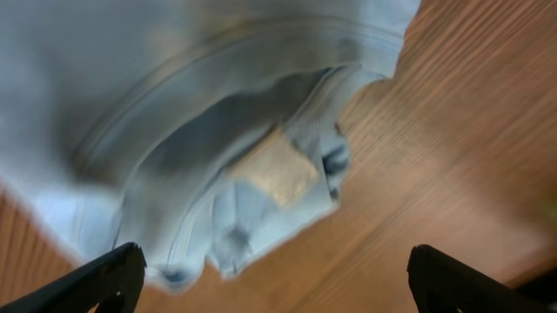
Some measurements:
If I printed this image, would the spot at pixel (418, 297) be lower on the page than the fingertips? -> Yes.
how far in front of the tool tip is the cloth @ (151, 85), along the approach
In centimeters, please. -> I'd say 7.9 centimeters.
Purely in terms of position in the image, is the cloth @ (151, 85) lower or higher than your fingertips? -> The cloth @ (151, 85) is higher in the image.
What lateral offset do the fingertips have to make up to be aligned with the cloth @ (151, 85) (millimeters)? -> Best guess: 66 millimeters to the left.
